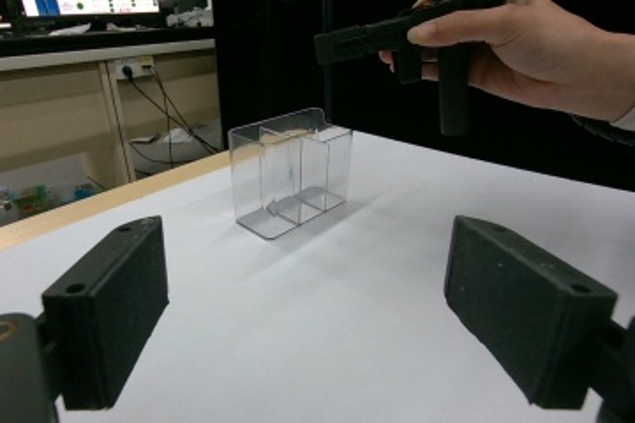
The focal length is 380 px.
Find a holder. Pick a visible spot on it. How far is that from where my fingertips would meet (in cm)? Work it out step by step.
Where the fingertips would meet: pixel (311, 232), depth ≈ 11.2 cm
Holder: pixel (286, 170), depth ≈ 35.9 cm
Forward = object depth − fingertip depth = 35.9 − 11.2 = 24.7 cm
Right of the fingertips ≈ 0.1 cm
Down from the fingertips ≈ -4.4 cm
Straight-line distance = √(forward² + right² + down²) = √(24.7² + 0.1² + (-4.4)²) = 25.1 cm
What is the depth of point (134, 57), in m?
1.394
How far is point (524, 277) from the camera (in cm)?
7.3
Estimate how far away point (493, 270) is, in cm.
8.2
